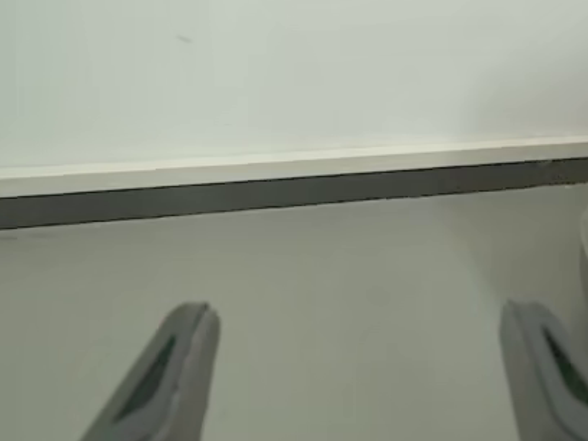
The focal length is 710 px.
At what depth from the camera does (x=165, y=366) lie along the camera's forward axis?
9.4cm

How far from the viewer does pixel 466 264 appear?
76.2 centimetres

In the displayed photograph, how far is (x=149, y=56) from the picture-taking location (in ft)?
2.13

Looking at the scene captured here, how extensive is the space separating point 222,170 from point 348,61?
0.17 meters

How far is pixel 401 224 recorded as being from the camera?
80.1cm

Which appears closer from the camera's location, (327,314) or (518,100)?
(327,314)

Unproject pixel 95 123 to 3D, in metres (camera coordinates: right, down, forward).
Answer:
(-0.184, -0.090, 0.676)

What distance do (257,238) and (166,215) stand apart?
0.10m

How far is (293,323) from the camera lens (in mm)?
669

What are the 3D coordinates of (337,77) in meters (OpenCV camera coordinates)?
(0.046, -0.143, 0.714)

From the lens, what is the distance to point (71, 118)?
0.67m

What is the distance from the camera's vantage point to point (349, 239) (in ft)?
2.53

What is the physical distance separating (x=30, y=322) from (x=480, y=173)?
20.95 inches

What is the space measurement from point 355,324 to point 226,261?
0.15 meters

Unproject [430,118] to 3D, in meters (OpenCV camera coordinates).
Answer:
(0.153, -0.112, 0.779)

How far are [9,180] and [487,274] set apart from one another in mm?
494

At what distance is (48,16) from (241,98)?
0.19 metres

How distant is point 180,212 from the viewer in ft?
2.51

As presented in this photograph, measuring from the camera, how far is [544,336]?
92mm
